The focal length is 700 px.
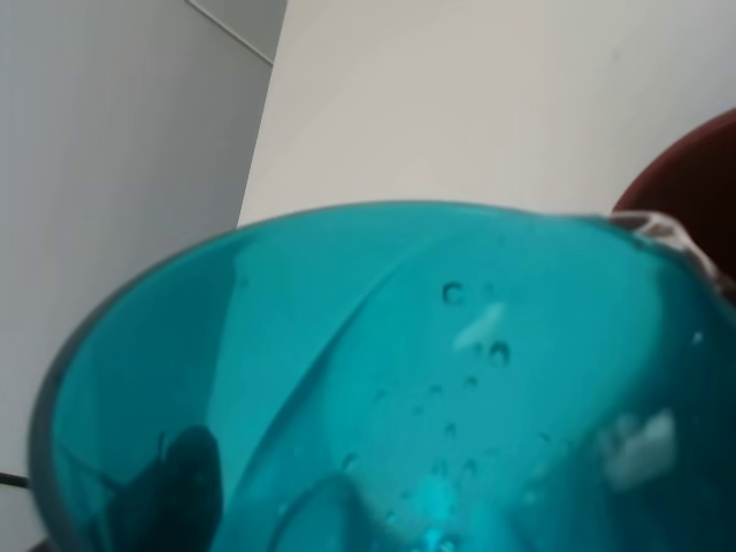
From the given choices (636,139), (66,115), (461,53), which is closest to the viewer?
(636,139)

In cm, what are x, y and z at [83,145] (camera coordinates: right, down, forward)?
(-19.3, -8.6, 48.1)

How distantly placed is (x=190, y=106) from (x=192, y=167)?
1.84 inches

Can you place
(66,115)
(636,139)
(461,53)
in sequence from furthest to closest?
(66,115), (461,53), (636,139)

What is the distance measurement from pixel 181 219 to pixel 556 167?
343 millimetres

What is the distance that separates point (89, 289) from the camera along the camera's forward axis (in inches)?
19.16

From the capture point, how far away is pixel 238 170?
0.585 metres

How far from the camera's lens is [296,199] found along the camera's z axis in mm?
399

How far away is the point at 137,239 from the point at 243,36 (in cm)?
19.8

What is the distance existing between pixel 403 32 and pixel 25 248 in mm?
274

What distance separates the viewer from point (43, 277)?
46.3cm

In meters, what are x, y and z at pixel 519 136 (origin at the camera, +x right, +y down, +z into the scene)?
(0.065, -0.058, 0.299)

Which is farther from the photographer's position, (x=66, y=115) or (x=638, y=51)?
(x=66, y=115)

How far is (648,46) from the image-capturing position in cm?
27.1

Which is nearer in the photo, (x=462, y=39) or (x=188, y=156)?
(x=462, y=39)

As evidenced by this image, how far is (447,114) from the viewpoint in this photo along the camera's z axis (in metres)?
0.336

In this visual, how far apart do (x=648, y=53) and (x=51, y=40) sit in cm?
37.4

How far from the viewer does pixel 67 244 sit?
47.4 cm

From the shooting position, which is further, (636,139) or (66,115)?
(66,115)

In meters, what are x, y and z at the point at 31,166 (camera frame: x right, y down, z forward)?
(-0.215, -0.068, 0.454)

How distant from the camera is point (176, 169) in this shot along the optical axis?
0.537 meters

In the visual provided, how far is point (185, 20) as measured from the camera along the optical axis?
0.543 m

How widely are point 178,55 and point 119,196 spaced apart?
0.122 metres
